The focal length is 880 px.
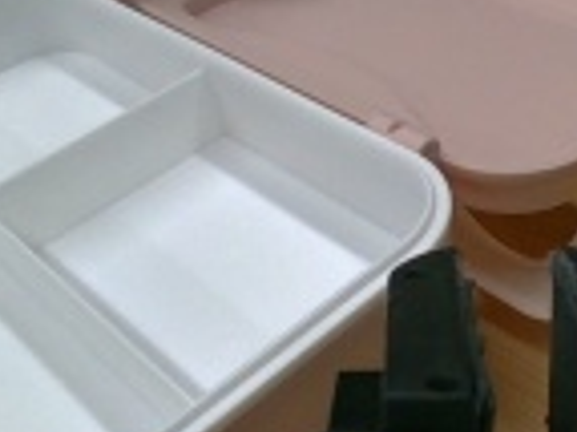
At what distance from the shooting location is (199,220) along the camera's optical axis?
24.7 cm

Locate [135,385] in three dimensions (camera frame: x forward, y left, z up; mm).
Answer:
(194, 32, -37)

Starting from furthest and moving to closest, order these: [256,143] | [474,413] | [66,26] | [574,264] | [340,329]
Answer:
[66,26]
[256,143]
[340,329]
[574,264]
[474,413]

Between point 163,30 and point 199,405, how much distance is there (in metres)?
0.153

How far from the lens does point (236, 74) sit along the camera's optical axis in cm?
25.6

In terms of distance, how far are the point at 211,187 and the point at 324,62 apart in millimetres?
84

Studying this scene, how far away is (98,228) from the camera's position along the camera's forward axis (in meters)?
0.252

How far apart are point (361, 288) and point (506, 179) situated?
0.216ft

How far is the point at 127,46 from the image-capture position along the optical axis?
0.999 feet

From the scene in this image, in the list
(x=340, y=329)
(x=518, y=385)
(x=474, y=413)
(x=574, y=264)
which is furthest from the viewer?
(x=518, y=385)

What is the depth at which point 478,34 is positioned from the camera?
325 millimetres

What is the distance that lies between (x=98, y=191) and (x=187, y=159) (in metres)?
0.027

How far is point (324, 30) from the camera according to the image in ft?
1.122

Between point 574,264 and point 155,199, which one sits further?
point 155,199

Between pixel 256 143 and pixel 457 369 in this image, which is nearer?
pixel 457 369

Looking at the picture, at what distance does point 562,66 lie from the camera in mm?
299

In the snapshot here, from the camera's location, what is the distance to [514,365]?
315mm

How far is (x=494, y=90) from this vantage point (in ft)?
0.959

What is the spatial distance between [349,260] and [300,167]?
3.5cm

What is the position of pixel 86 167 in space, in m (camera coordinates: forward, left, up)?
(0.252, 0.053, 0.013)

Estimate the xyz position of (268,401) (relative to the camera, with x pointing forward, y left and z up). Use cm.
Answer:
(17.2, 0.3, -3.6)

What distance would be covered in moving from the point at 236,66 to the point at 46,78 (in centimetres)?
9.7

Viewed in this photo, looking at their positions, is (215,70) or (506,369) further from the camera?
(506,369)
